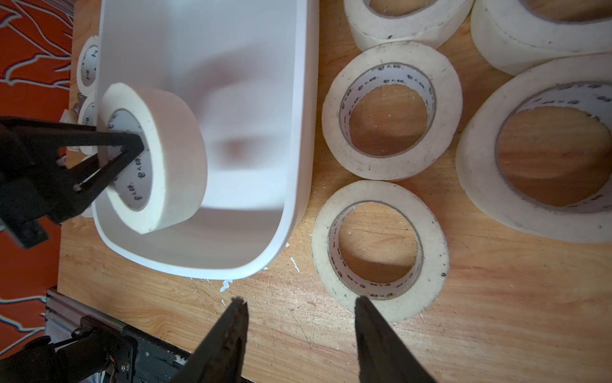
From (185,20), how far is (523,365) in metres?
0.58

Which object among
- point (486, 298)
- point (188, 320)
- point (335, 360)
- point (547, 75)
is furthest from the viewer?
point (188, 320)

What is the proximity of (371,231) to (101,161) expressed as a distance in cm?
29.0

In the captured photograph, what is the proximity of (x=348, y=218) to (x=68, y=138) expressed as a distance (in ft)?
0.87

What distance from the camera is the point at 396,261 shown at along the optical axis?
0.708ft

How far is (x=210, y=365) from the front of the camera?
0.200ft

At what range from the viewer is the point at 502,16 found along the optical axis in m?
0.16

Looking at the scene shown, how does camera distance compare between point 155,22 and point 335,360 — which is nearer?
point 335,360

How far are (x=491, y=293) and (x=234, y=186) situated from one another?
11.58 inches

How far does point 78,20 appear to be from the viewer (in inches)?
22.12

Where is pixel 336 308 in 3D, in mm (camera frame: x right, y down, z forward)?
(41, 126, 238)

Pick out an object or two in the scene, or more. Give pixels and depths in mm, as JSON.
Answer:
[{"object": "loose roll", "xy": [434, 265], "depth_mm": 171}]

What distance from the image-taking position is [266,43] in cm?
29.0

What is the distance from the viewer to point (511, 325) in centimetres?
17.6

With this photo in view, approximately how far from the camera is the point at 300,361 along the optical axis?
252 millimetres

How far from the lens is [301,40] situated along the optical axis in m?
0.17

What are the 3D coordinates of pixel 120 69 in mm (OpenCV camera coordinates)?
(-283, -173, 338)

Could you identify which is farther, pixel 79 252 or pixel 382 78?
pixel 79 252
